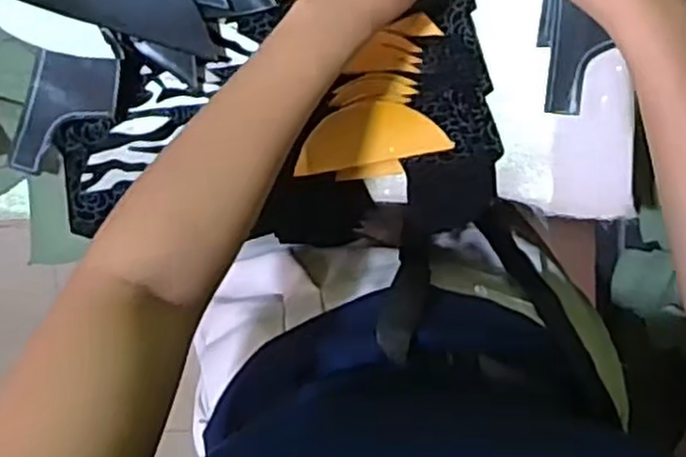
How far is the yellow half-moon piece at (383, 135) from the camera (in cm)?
52.6
